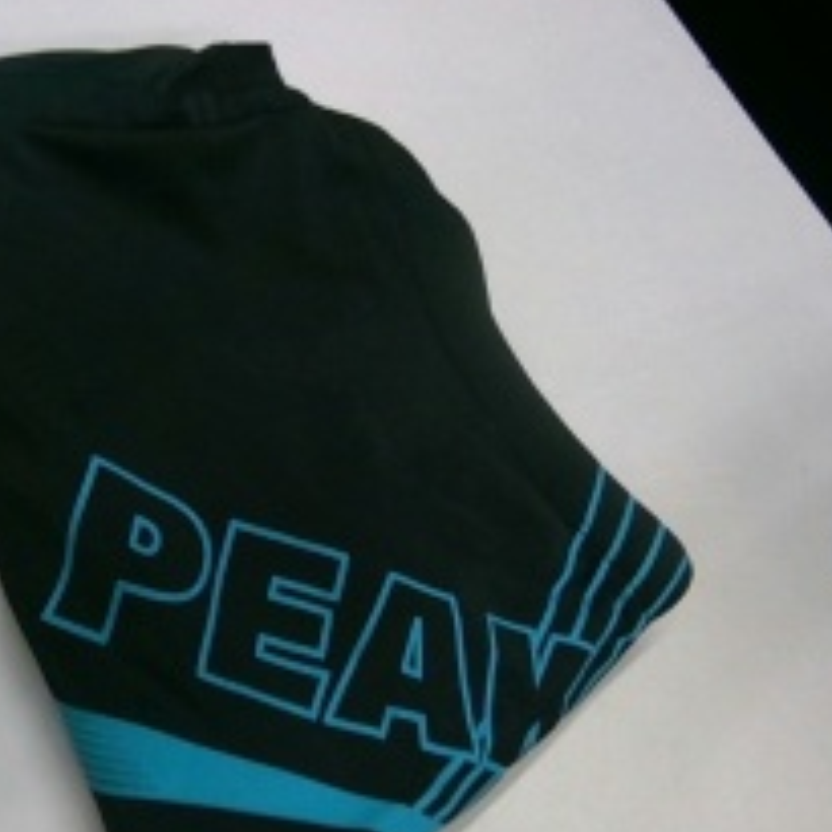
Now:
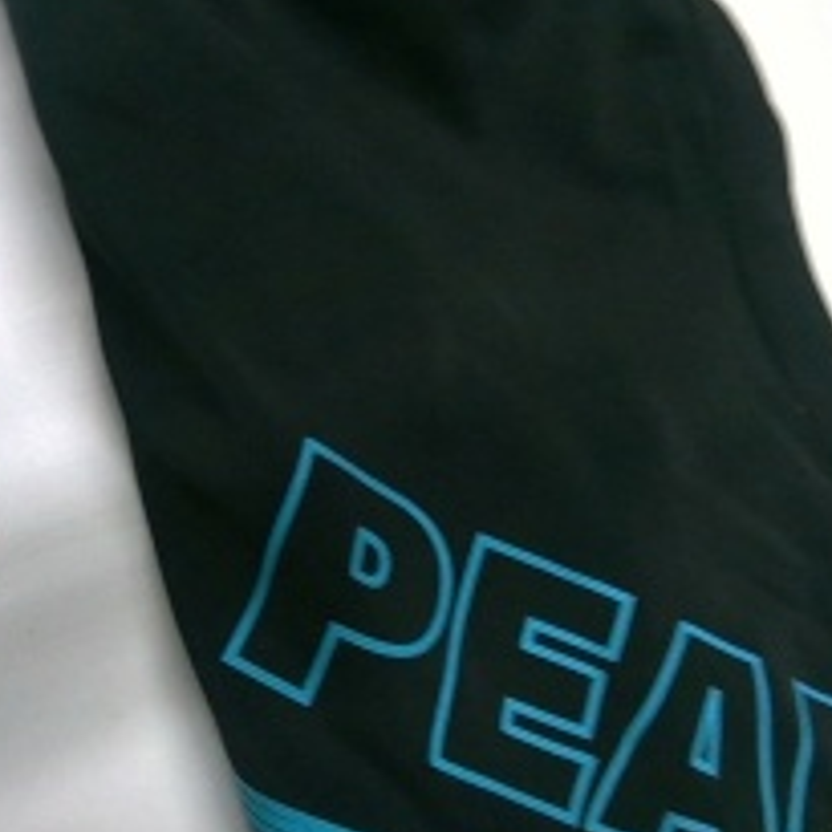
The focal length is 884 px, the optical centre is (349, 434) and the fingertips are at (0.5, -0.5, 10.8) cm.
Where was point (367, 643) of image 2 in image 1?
[146, 593]
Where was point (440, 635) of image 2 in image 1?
[204, 587]
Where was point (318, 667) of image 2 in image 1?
[111, 614]
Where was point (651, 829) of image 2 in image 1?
[375, 719]
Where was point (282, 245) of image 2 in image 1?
[70, 327]
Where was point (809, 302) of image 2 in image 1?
[497, 351]
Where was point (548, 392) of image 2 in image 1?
[281, 419]
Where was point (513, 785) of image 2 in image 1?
[266, 692]
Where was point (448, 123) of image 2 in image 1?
[194, 241]
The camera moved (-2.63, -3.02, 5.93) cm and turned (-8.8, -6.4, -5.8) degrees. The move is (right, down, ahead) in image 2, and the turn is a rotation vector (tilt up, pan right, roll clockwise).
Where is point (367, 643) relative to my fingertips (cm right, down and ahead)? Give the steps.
Same point in image 1: (146, 593)
Lens distortion: small
Without the rotation = (146, 593) rotated by (8.8, 6.4, 5.8) degrees = (242, 438)
Parallax in y = 438 - 643 = -205 px
Pixels from centre = 438 - 434 = 4 px
Depth = (focal length · move down - pixels from centre · move ahead) / parallax = (884 · (-3.02) - 4 · 5.93) / (-205) = (-2669.68 - 23.72) / (-205) = -2693.4 / (-205) = 13.1 cm
Right of the camera = (x - centre x) · depth / focal length = (367 - 349) · 13.1 / 884 = 0.3 cm
Down from the camera = (y - centre y) · depth / focal length = (643 - 434) · 13.1 / 884 = 3.1 cm
Offset = (right, down, depth) - fingertips = (0.3, 3.1, 13.1) - (0.5, -0.5, 10.8) = (-0.2, 3.6, 2.3) cm
If I closed now, would that point be between the fingertips? no
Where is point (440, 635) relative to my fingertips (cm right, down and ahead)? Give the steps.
Same point in image 1: (204, 587)
Lens distortion: small
Without the rotation = (204, 587) rotated by (8.8, 6.4, 5.8) degrees = (298, 439)
Parallax in y = 439 - 635 = -196 px
Pixels from centre = 439 - 434 = 5 px
Depth = (focal length · move down - pixels from centre · move ahead) / parallax = (884 · (-3.02) - 5 · 5.93) / (-196) = (-2669.68 - 29.65) / (-196) = -2699.33 / (-196) = 13.8 cm
Right of the camera = (x - centre x) · depth / focal length = (440 - 349) · 13.8 / 884 = 1.4 cm
Down from the camera = (y - centre y) · depth / focal length = (635 - 434) · 13.8 / 884 = 3.1 cm
Offset = (right, down, depth) - fingertips = (1.4, 3.1, 13.8) - (0.5, -0.5, 10.8) = (0.9, 3.6, 3.0) cm
If I closed now, would that point be between the fingertips? no
